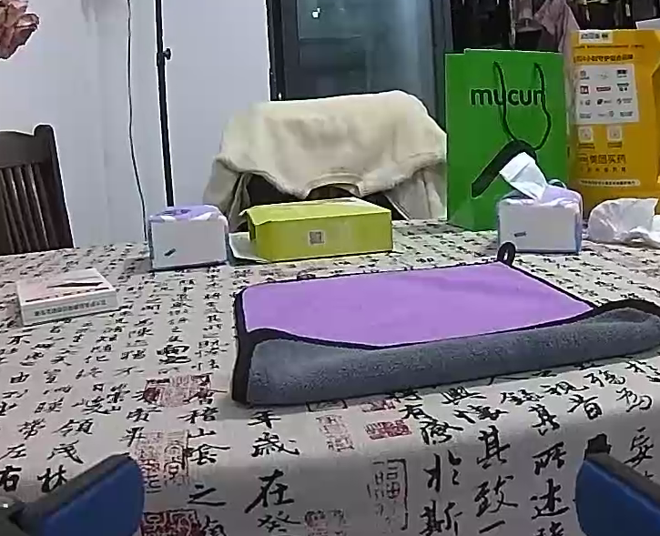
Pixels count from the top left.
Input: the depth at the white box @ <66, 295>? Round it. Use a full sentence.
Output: Relative to the camera, the white box @ <66, 295> sits at a depth of 0.62 m.
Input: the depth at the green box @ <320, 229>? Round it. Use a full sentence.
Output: Relative to the camera, the green box @ <320, 229> sits at a depth of 0.84 m.
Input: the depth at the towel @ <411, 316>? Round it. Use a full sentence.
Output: Relative to the camera, the towel @ <411, 316> sits at a depth of 0.55 m.
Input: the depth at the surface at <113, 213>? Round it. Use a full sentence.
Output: Relative to the camera, the surface at <113, 213> sits at a depth of 2.10 m.
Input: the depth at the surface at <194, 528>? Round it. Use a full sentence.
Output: Relative to the camera, the surface at <194, 528> sits at a depth of 0.33 m.
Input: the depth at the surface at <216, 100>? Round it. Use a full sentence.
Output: Relative to the camera, the surface at <216, 100> sits at a depth of 2.29 m.
